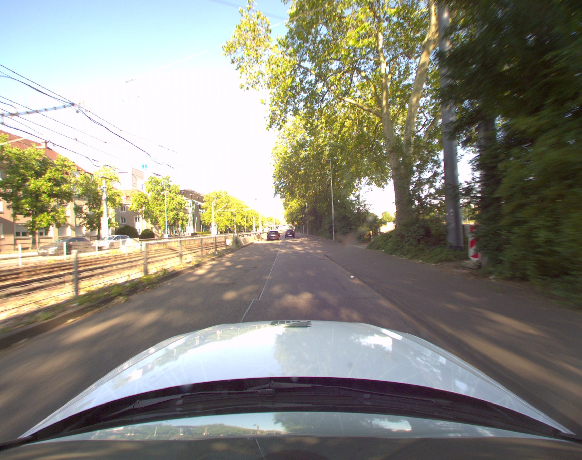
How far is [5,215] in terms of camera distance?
110ft

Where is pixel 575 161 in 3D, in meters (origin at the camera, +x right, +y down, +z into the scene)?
(3.94, -0.94, 3.47)

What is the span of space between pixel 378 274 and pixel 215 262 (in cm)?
774

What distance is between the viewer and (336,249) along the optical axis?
17264 mm

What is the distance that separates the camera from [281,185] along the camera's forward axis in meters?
34.3

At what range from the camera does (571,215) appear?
11.9 ft

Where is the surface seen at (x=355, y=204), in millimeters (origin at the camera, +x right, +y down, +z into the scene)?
(4990, -1970, 19272)

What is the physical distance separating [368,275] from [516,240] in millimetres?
3541

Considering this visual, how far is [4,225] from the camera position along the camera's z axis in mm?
33309

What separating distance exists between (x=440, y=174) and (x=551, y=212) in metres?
5.98

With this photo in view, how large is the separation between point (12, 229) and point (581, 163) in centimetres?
5315

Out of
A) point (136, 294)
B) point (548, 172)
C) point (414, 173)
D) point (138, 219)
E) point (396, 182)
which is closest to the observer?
point (548, 172)

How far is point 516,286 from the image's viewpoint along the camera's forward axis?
17.2 ft

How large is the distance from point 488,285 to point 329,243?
19.1 metres

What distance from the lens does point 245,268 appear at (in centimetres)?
1005

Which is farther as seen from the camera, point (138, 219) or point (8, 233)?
point (138, 219)

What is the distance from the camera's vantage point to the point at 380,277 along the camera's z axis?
704 centimetres

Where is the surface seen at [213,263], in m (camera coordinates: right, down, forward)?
(-3.67, 1.56, 11.61)

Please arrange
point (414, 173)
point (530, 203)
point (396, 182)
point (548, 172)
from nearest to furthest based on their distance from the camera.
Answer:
point (548, 172) → point (530, 203) → point (414, 173) → point (396, 182)

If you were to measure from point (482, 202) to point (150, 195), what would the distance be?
70.2 meters

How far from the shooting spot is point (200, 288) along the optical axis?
6603mm

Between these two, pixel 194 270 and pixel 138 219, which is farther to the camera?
pixel 138 219

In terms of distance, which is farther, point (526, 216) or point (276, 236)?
point (276, 236)
